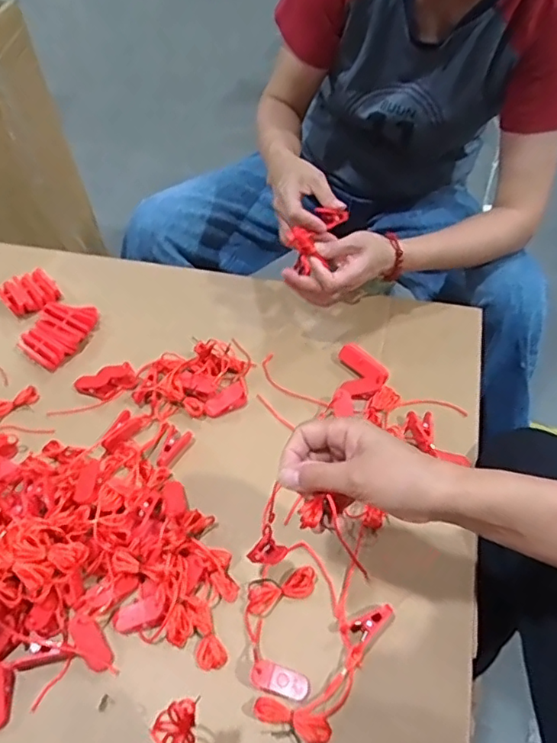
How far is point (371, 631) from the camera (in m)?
0.480
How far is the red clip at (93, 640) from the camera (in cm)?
47.9
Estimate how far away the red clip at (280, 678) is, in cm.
46.1
